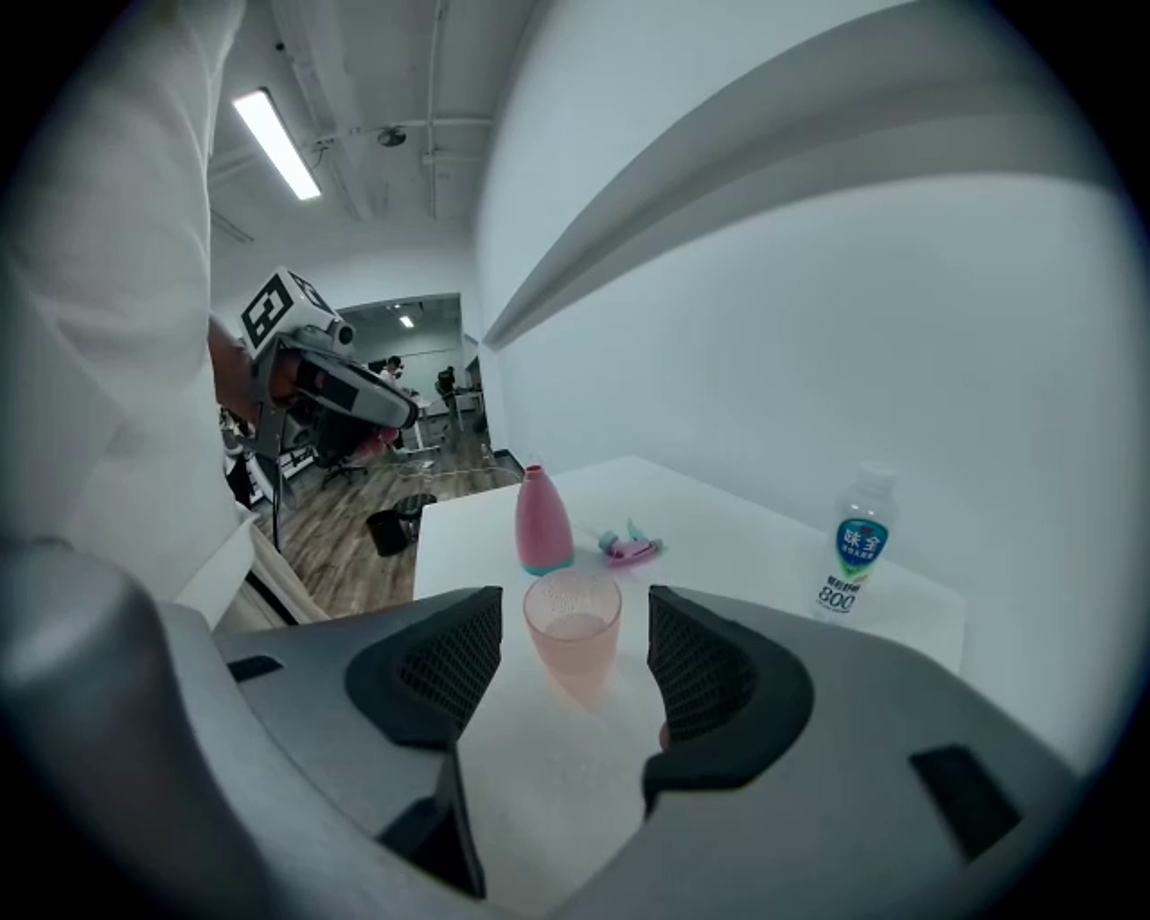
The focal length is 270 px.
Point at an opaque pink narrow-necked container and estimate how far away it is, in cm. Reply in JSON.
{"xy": [545, 545], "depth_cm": 36.0}
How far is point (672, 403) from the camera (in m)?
0.708
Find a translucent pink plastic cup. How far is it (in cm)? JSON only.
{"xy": [572, 608], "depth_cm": 24.0}
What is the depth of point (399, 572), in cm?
148.4
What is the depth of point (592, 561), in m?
0.390
